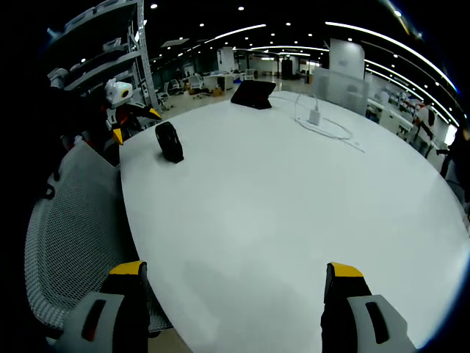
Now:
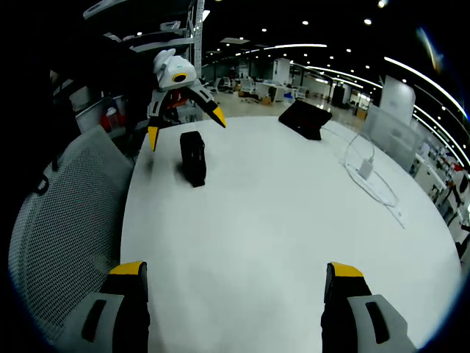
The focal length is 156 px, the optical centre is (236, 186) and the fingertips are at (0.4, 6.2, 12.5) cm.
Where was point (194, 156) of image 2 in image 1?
[171, 138]
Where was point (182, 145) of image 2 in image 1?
[158, 134]
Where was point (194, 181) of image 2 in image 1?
[174, 159]
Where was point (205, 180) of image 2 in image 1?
[183, 155]
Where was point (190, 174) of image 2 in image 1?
[170, 153]
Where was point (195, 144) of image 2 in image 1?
[169, 129]
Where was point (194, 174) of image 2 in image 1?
[173, 152]
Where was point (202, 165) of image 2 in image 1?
[178, 146]
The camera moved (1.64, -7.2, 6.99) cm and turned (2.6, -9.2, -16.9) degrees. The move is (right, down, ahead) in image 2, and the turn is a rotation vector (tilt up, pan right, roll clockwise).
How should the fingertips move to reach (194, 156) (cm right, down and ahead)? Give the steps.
Same point in image 1: (171, 138)
Lens distortion: too large to triangulate
Estimated depth ≈ 28.9 cm
Right of the camera ≈ -8.0 cm
Down from the camera ≈ -5.9 cm
From the fingertips = (right, down, depth) - fingertips = (-8.0, -5.9, 28.9) - (0.4, 6.2, 12.5) = (-8.4, -12.1, 16.4) cm
If I closed now, would that point be between the fingertips? no
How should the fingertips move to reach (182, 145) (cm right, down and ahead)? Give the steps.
Same point in image 1: (158, 134)
Lens distortion: too large to triangulate
Estimated depth ≈ 30.2 cm
Right of the camera ≈ -11.2 cm
Down from the camera ≈ -8.5 cm
From the fingertips = (right, down, depth) - fingertips = (-11.2, -8.5, 30.2) - (0.4, 6.2, 12.5) = (-11.6, -14.7, 17.7) cm
If I closed now, would that point be between the fingertips? no
